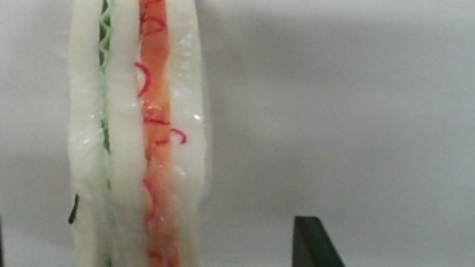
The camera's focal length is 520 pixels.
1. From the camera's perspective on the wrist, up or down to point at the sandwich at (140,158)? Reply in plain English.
To face the sandwich at (140,158) head-on, the arm should shift in its camera frame up.
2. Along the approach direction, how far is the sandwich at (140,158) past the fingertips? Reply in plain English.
The sandwich at (140,158) lies ahead of the gripper tips, along the gripper axis, by 2.1cm.
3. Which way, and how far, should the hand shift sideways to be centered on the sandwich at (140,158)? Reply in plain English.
Laterally, the sandwich at (140,158) lies away from the gripper tips by 0.5cm to the left.
